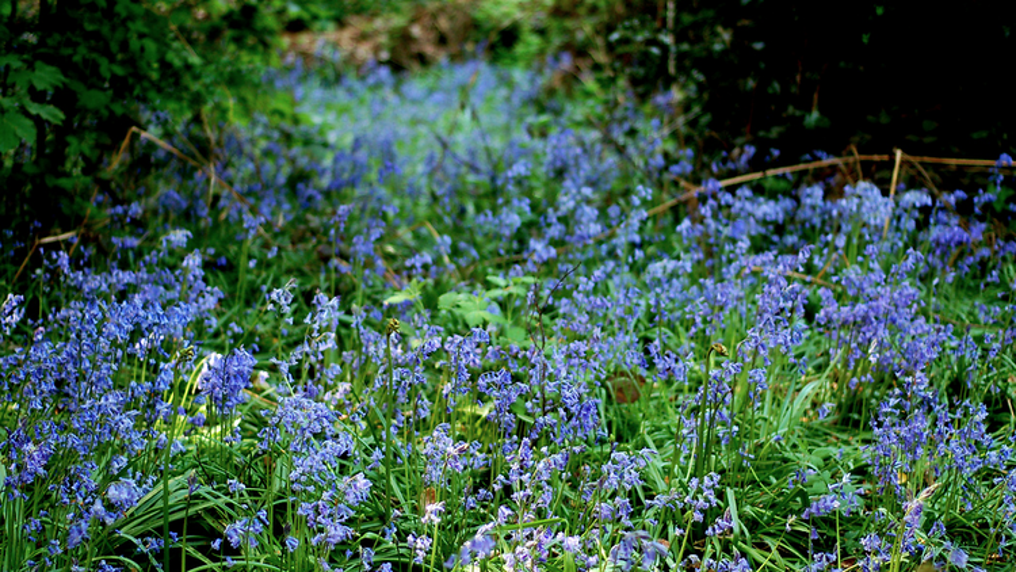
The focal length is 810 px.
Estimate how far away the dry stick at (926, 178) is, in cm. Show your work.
Endpoints: (906, 154), (940, 196)
True size ~ 30.1 cm
Apparent size = sqrt((940 - 906)**2 + (196 - 154)**2) = 54 px
Distance = focal length * true size / apparent size = 810 * 30.1 / 54 = 451.5 cm
